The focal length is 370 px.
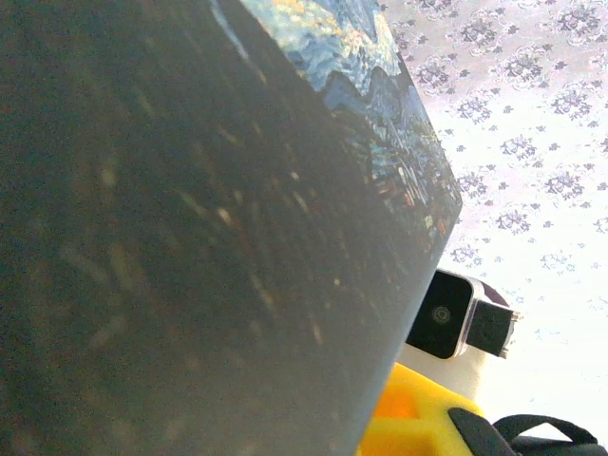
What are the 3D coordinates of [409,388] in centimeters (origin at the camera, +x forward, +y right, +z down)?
(6.9, 2.0, 3.0)

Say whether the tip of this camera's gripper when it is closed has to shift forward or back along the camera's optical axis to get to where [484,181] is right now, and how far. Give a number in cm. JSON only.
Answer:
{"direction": "forward", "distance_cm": 48.0}

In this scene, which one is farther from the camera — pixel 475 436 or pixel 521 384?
pixel 521 384

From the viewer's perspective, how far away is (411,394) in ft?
0.219

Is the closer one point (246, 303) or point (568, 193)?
point (246, 303)

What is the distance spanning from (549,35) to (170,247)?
673 millimetres

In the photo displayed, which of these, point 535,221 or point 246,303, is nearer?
point 246,303

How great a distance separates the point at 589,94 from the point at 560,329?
342 mm

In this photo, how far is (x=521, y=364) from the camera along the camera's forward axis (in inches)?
22.64

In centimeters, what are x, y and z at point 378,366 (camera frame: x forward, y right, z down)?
(6.3, 1.3, 2.3)

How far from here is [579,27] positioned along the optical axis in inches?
20.32

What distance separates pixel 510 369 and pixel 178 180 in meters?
0.676

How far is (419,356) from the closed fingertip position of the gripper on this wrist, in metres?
0.111

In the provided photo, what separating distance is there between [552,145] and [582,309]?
24.4 centimetres

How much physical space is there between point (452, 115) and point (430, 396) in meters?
0.596

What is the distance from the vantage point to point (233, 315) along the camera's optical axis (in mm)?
45

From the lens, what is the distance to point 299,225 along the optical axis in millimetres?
53

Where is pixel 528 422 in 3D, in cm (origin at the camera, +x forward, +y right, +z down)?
(17.4, 10.7, 9.2)

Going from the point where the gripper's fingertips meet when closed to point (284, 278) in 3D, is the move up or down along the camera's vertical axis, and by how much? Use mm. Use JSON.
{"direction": "up", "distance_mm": 28}

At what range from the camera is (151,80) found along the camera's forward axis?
4.2 cm

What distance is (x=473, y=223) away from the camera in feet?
1.915

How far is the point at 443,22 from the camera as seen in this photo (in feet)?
1.885

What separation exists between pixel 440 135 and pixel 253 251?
0.607m

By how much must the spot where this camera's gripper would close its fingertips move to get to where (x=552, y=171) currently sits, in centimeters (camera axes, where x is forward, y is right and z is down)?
(44.7, 36.5, -11.8)

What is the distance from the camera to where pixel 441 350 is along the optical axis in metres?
0.172
